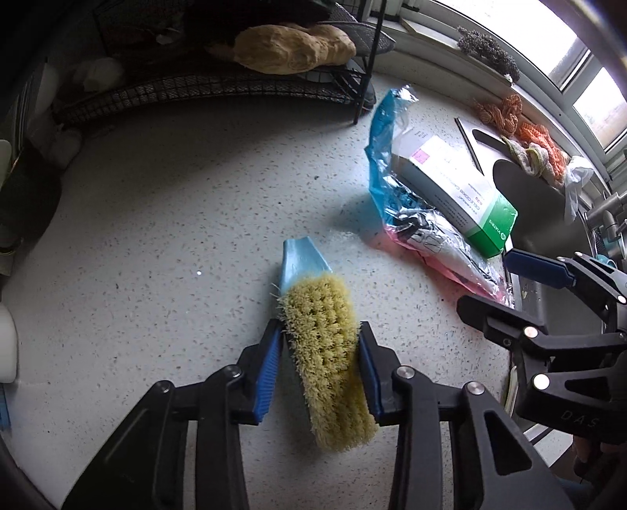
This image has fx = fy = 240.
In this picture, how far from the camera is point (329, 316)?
9.5 cm

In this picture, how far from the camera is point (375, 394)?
6.2 cm

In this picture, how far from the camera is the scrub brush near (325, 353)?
8.9 cm

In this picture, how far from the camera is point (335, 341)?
9.2 cm

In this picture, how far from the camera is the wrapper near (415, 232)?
14.8 cm

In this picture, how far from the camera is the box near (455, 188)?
15.5 cm

